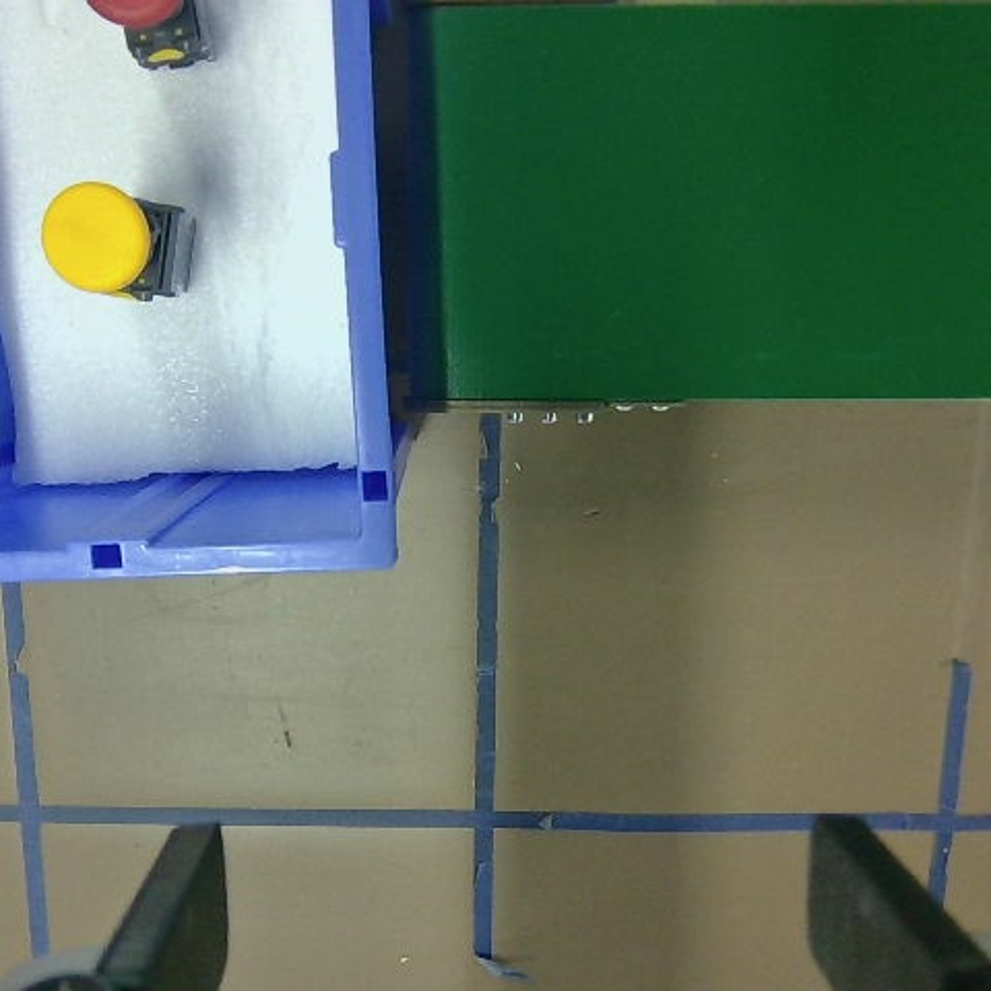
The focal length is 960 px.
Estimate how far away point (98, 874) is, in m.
0.515
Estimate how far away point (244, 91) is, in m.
0.404
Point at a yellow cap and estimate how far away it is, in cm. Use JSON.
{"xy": [96, 228], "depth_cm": 34.1}
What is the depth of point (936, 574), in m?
0.474
